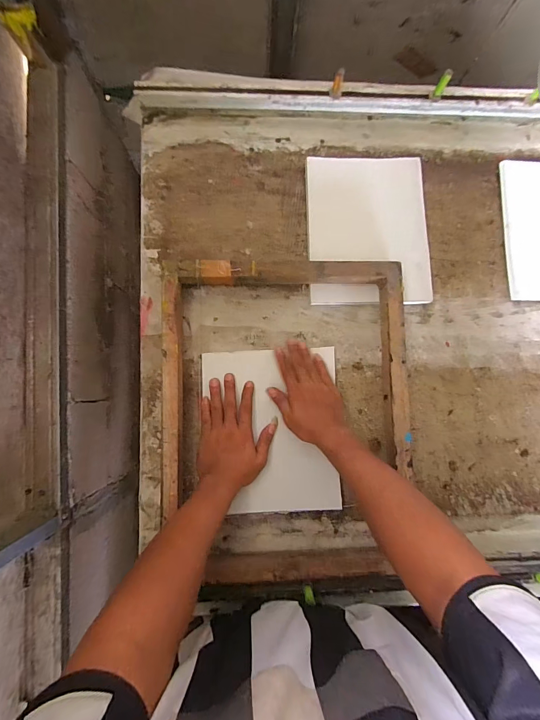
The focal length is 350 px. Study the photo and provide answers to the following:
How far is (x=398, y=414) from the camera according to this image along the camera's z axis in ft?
1.853

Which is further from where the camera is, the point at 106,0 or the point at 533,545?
the point at 106,0

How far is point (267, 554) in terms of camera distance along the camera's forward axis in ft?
1.801

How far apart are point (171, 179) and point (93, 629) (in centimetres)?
64.2

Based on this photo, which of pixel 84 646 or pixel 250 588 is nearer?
pixel 84 646

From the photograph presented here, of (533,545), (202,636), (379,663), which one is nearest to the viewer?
(379,663)

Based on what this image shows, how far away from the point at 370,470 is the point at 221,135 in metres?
0.621

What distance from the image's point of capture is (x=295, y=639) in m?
0.362

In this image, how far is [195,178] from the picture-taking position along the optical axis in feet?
2.064

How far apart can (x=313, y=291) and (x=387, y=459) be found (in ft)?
1.041

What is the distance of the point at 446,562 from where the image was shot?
14.47 inches

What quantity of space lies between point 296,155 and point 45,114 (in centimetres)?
61.4

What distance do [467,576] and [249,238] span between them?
572mm

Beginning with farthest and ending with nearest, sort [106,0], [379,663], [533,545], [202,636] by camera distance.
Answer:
[106,0], [533,545], [202,636], [379,663]

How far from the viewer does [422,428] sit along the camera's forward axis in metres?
0.614

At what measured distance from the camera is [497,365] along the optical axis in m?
0.622

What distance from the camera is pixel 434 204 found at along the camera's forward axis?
0.636m

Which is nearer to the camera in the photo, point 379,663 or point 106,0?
point 379,663

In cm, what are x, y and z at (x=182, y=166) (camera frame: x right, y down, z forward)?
(-15.7, -34.8, 62.7)

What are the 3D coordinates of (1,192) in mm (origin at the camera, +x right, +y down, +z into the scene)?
(-544, -340, 710)

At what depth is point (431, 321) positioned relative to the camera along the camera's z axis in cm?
62.9

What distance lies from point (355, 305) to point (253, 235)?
0.733 feet

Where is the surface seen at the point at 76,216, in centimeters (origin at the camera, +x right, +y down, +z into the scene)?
(-47.4, -35.1, 85.7)
